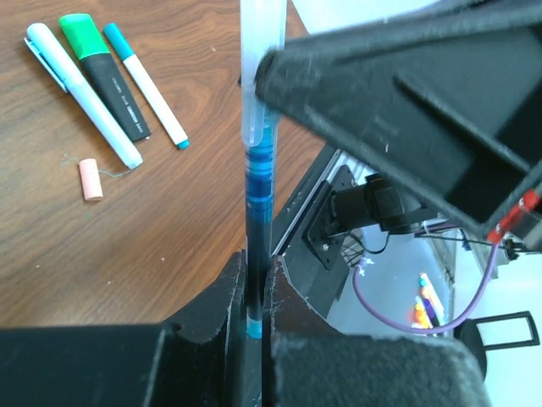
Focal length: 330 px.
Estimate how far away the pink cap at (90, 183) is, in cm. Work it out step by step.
Actual size: about 3.3 cm
Opposite edges: (86, 158), (94, 201)
Size in the image = sqrt((94 - 86)^2 + (201 - 158)^2) = 44 px
Distance from the camera = focal length * actual size / size in the image = 330 * 3.3 / 44 = 24.8 cm
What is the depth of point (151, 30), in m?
0.33
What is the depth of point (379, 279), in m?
0.59
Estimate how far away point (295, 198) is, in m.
0.46
